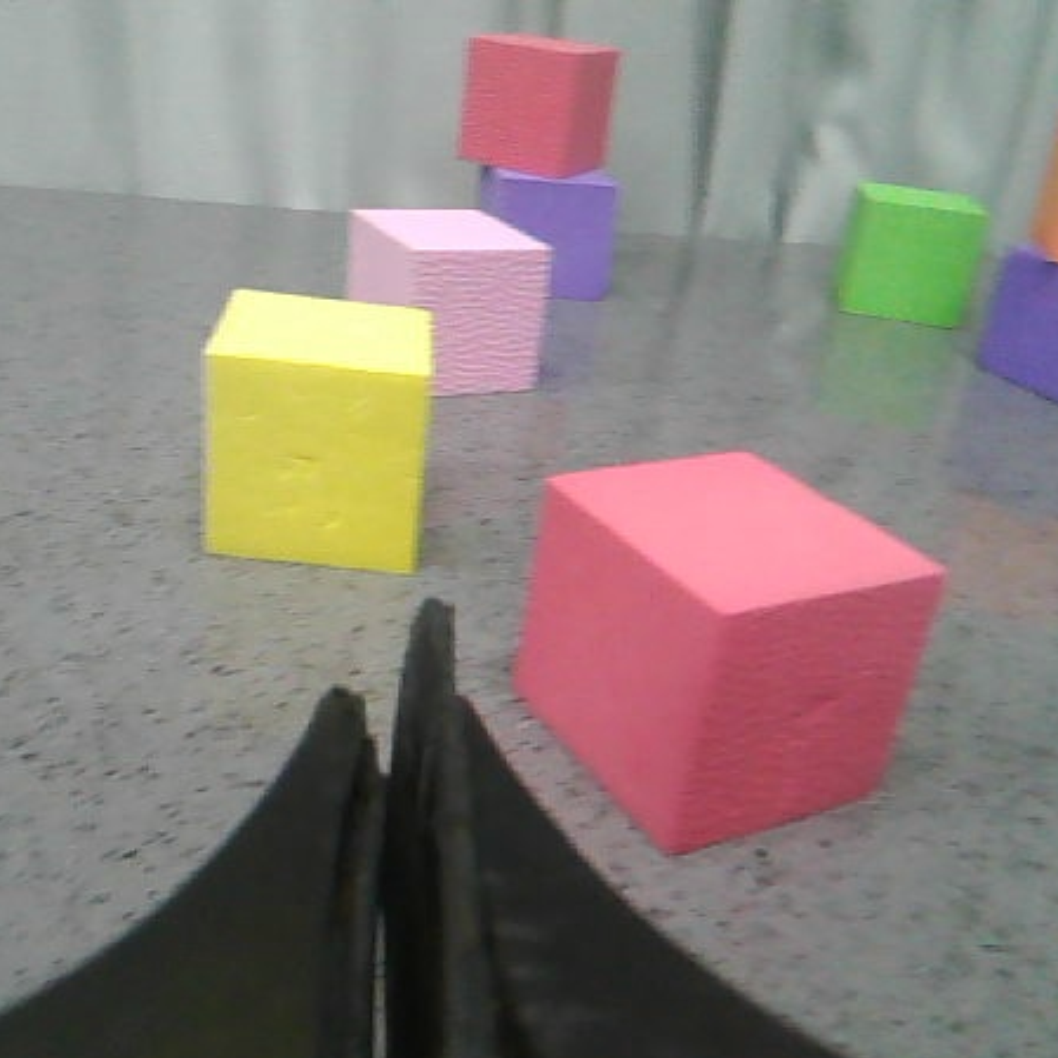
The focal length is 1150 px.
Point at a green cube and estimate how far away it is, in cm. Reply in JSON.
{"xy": [910, 260], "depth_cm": 61.9}
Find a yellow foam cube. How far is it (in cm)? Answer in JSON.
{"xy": [319, 382], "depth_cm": 30.5}
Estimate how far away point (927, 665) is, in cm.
31.5
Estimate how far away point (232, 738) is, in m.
0.256
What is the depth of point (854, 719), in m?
0.244
